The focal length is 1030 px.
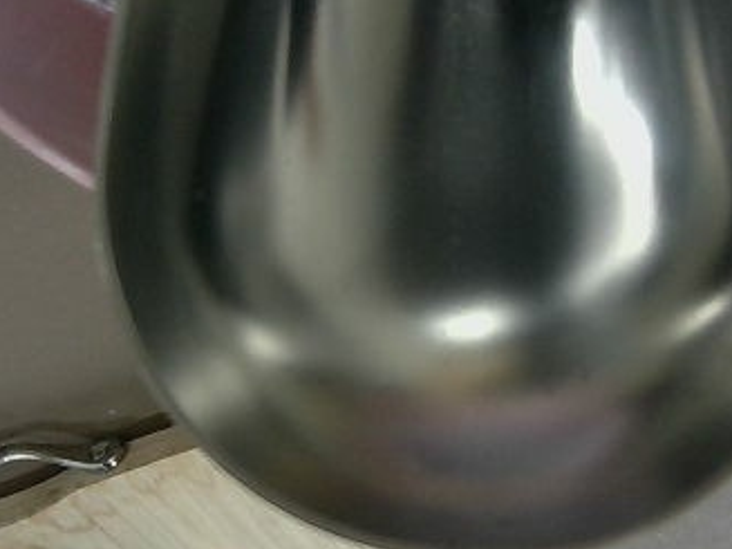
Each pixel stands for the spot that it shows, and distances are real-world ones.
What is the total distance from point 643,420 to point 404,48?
39 millimetres

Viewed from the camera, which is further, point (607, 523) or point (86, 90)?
point (86, 90)

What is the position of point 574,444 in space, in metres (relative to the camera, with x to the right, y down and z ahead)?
(0.018, 0.015, 0.090)

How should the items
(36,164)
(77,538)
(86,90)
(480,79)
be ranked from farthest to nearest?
(77,538)
(36,164)
(86,90)
(480,79)

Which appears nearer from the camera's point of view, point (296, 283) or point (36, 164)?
point (296, 283)

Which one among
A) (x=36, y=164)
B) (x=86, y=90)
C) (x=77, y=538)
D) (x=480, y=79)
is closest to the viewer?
(x=480, y=79)

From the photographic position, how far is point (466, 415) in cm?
8.8

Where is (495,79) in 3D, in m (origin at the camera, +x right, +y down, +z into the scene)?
(0.011, -0.016, 0.085)

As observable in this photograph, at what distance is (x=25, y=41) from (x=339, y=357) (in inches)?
4.87

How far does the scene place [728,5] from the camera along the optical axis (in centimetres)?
9.1

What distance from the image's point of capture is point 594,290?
0.284 ft

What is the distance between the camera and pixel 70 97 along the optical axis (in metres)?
0.188

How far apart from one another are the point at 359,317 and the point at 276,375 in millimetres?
10

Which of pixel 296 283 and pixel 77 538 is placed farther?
pixel 77 538

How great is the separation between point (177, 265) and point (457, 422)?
0.098 ft

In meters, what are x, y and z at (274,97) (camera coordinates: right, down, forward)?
(-0.008, -0.015, 0.089)

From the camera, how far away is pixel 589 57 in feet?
0.281

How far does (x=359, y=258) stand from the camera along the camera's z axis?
8.7 cm

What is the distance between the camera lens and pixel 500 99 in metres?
0.085

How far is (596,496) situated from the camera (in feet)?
0.307

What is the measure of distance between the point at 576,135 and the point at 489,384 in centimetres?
2.2

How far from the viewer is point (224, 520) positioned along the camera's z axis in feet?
1.206

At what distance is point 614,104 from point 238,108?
0.105ft
